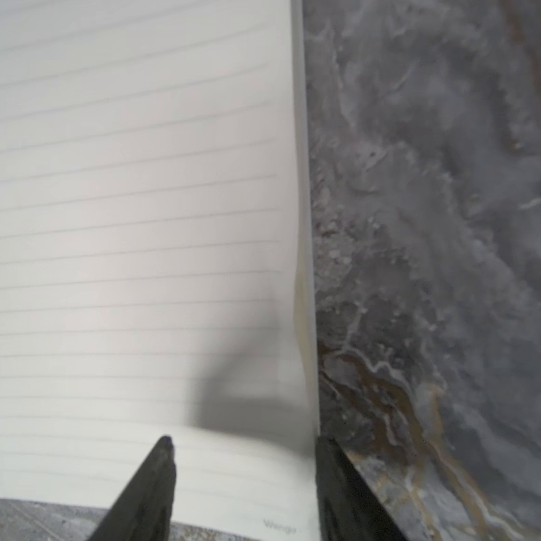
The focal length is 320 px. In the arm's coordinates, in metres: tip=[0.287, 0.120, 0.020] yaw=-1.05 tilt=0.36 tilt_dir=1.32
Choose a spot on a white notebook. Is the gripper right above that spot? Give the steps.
White notebook: pixel (71, 145)
Going straight down, the gripper lands at: (259, 428)
Offset right in the image ~ -0.053 m
Offset up in the image ~ 0.085 m
Image right, in the arm's axes = (cos(yaw), sin(yaw)) = (cos(-1.05), sin(-1.05)) = (0.498, -0.867)
Image up, in the arm's axes = (-sin(yaw), cos(yaw)) = (0.867, 0.498)
Move = offset right * image right + offset up * image up = -0.053 * (0.498, -0.867) + 0.085 * (0.867, 0.498) = (0.047, 0.088) m
Target = tip + move = (0.287, 0.120) + (0.047, 0.088) = (0.334, 0.208) m
Distance to move = sqrt(0.047**2 + 0.088**2) = 0.100 m
Lined up (within 0.02 m)? 0.100 >= 0.02, so no
